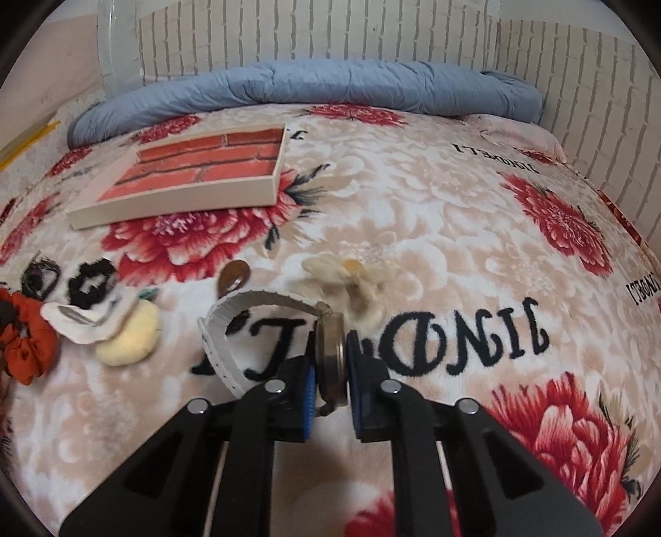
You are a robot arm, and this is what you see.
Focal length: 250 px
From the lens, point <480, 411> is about 2 in away.
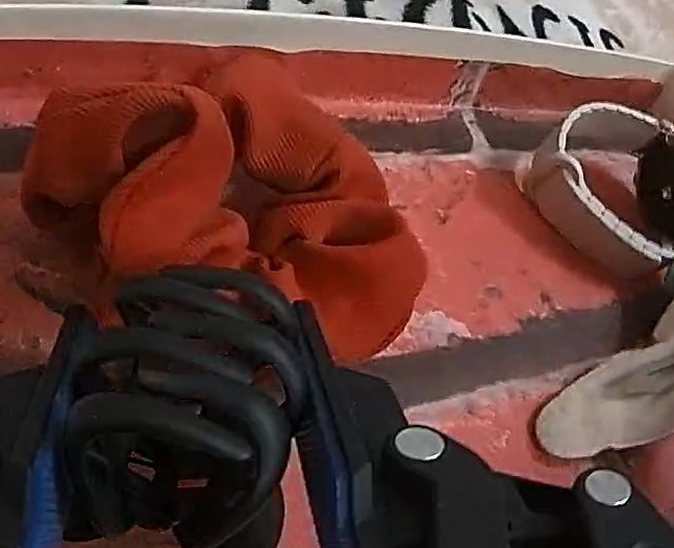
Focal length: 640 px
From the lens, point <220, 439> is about 3 in away.
